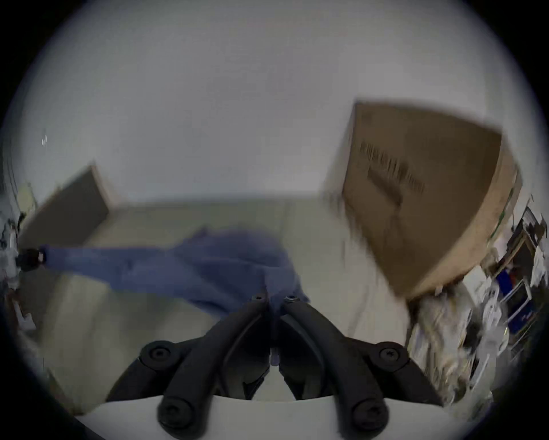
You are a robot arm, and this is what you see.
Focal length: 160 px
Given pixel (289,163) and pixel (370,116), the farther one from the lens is pixel (289,163).
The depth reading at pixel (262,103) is 52.6 cm.
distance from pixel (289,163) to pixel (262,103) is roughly 29.1 cm
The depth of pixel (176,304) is 30.9 cm.
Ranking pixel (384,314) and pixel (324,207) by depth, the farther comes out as pixel (324,207).
